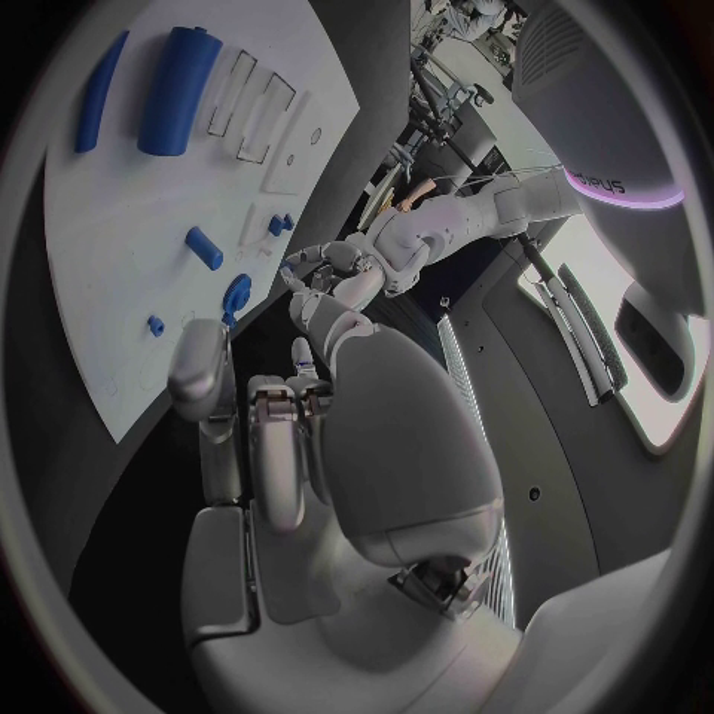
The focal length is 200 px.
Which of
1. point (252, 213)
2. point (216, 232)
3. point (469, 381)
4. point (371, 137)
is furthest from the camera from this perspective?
point (469, 381)

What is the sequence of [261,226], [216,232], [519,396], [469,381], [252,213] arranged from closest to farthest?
1. [216,232]
2. [252,213]
3. [261,226]
4. [519,396]
5. [469,381]

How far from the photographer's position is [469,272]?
261.6cm

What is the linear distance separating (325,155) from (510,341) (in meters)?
2.171

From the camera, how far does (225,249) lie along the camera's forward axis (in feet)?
0.678

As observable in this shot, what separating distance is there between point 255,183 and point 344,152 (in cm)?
26.5

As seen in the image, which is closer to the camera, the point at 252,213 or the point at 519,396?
the point at 252,213

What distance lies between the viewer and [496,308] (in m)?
2.038

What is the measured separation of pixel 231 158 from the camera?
0.129m

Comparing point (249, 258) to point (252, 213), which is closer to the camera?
point (252, 213)

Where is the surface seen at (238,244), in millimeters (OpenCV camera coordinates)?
(-156, -122, 229)

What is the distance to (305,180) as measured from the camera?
277 mm

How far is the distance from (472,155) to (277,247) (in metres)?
1.626

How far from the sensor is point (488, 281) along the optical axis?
2.355 meters

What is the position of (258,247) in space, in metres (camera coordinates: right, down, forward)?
(-0.154, -0.141, 0.282)

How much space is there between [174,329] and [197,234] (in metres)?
0.113

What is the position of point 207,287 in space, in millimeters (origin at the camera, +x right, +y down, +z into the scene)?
(-189, -71, 213)

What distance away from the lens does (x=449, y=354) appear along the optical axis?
8.129ft

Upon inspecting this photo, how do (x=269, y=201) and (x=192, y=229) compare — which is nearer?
(x=192, y=229)

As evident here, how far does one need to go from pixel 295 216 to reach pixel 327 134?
135 millimetres

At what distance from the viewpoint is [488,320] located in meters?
2.101

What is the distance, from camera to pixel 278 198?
0.243 meters

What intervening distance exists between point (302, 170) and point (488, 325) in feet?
8.206
